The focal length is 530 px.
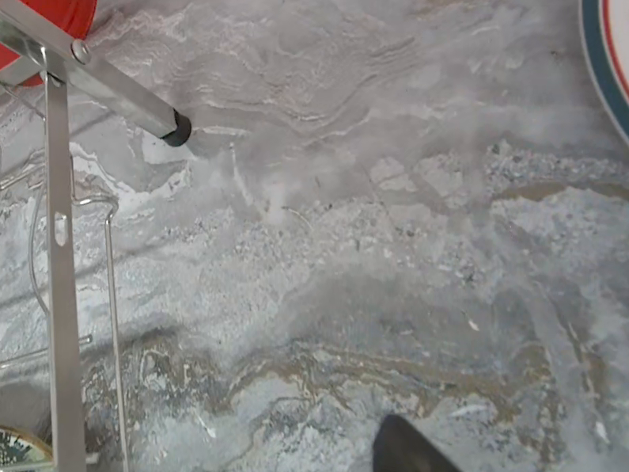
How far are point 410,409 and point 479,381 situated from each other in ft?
0.07

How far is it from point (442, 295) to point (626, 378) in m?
0.05

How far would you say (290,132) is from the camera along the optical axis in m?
0.24

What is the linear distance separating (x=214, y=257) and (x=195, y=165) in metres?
0.04

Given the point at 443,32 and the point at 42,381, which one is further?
the point at 42,381

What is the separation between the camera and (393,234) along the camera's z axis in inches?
8.61

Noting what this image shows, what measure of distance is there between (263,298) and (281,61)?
0.333 ft

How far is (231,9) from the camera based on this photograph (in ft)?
0.87

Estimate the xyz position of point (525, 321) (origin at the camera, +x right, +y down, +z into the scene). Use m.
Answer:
(0.060, 0.022, 0.201)

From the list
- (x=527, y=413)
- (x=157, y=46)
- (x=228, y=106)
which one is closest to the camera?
(x=527, y=413)

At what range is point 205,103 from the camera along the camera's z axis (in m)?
0.26

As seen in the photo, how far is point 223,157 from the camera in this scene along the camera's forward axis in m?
0.25

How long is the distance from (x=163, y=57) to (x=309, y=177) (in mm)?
110

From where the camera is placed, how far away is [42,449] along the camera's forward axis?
0.736ft

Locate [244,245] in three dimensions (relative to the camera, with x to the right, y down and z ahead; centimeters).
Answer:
(-3.1, 0.4, 23.7)

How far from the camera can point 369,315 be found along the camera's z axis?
0.22 m

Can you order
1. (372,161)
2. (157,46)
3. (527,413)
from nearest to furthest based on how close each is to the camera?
(527,413), (372,161), (157,46)

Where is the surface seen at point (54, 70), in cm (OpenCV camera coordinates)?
(-9.4, -5.7, 17.6)

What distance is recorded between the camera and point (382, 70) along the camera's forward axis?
231 mm

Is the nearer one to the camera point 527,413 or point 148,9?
point 527,413

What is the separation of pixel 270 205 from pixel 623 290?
0.372ft

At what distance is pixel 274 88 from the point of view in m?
0.25

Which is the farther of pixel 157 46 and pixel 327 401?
pixel 157 46
